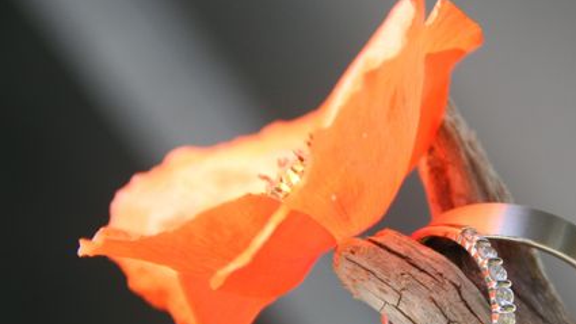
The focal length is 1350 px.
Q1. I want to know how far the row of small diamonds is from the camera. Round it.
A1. 6 inches

